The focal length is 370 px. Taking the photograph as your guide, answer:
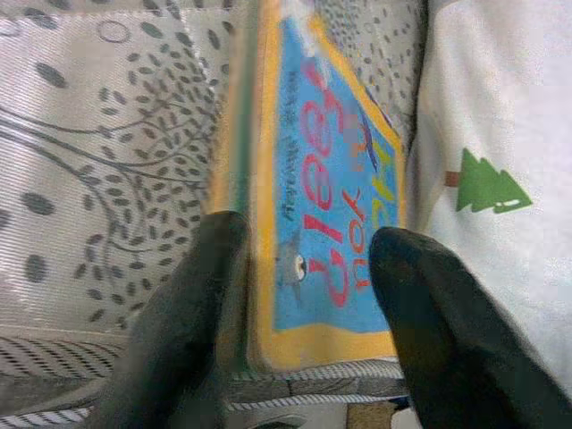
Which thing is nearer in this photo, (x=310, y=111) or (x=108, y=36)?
(x=108, y=36)

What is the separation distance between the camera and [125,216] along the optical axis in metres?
0.11

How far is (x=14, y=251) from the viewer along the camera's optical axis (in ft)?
0.29

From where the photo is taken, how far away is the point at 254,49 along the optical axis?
0.432ft

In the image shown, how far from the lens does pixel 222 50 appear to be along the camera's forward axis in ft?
0.44

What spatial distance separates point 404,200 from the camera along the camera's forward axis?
246mm

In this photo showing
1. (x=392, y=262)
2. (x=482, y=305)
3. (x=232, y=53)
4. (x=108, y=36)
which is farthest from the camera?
(x=232, y=53)

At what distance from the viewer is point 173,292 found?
6.5cm

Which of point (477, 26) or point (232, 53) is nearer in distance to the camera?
point (232, 53)

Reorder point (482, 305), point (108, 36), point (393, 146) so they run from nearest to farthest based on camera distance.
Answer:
point (482, 305) < point (108, 36) < point (393, 146)

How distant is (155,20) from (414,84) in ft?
0.66

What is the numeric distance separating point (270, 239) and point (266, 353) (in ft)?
0.11

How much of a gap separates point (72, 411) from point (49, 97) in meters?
0.08

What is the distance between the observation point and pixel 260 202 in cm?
11.7

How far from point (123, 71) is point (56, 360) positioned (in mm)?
84

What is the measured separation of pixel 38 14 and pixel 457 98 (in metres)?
0.26

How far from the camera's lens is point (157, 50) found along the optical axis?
12.1 cm

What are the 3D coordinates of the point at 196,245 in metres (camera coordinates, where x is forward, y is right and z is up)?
(0.084, -0.021, -0.008)

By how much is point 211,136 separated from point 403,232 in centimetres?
7.3

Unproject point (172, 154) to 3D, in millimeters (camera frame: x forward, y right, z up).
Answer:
(120, -38, 19)

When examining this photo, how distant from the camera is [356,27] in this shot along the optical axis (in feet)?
0.69

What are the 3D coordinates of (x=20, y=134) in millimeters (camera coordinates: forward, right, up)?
(92, -68, 20)

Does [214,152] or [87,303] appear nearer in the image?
[87,303]
